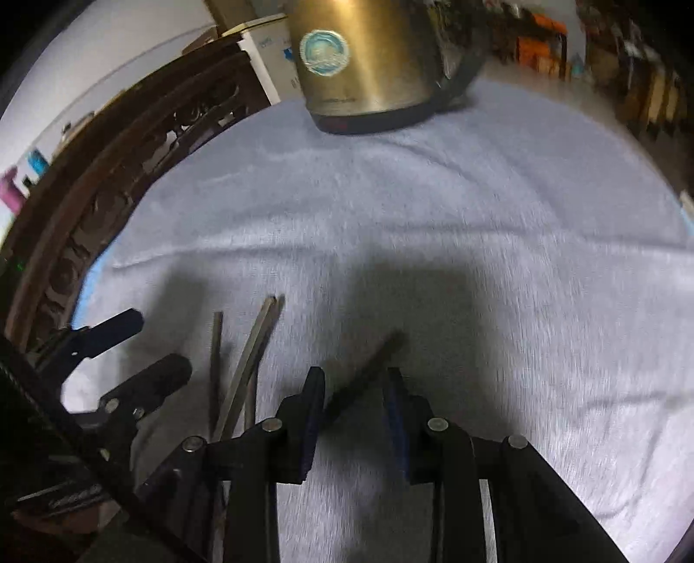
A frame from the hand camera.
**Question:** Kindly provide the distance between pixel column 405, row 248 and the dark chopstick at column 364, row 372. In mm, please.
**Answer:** About 78 mm.

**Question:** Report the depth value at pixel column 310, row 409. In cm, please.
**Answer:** It's 8.8 cm away.

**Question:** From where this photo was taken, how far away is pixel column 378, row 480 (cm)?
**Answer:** Roughly 10.6 cm from the viewpoint.

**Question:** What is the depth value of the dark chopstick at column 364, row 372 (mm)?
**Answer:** 132 mm or so.

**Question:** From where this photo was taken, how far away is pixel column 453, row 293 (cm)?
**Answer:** About 13.8 cm.

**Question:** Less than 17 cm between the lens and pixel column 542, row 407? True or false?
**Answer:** true

